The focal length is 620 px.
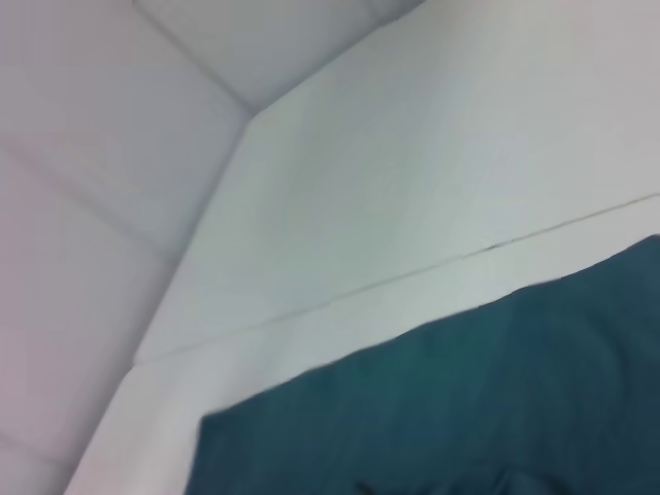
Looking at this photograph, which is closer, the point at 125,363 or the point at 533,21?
the point at 533,21

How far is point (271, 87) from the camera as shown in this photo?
127.2 cm

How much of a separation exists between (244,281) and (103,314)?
29.3 centimetres

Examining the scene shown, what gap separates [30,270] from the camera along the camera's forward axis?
38.35 inches

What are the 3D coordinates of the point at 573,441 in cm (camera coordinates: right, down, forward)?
(14.8, 11.9, 39.2)

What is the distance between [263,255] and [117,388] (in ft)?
1.161

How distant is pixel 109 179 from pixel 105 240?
109 millimetres

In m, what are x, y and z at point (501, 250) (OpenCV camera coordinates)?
(0.144, 0.000, 0.543)

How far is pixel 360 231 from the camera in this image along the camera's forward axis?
73.8 centimetres

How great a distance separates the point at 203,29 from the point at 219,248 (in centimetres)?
43.6

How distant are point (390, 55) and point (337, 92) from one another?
0.119 meters

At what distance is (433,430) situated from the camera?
480mm

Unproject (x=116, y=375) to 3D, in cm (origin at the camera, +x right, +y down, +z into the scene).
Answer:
(-36.0, 20.6, 102.9)

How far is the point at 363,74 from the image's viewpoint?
1028mm

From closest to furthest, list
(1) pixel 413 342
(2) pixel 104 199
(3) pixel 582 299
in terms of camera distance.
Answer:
(3) pixel 582 299, (1) pixel 413 342, (2) pixel 104 199

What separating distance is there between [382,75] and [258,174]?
292 millimetres

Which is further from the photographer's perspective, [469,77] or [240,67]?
[240,67]

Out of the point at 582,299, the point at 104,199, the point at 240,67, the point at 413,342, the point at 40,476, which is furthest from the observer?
the point at 240,67

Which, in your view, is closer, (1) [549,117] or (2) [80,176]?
(1) [549,117]

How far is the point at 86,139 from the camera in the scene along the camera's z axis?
3.520 feet

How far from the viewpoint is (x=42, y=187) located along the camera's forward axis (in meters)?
1.012

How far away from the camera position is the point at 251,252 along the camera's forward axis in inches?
37.16

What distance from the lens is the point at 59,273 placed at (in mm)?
1003
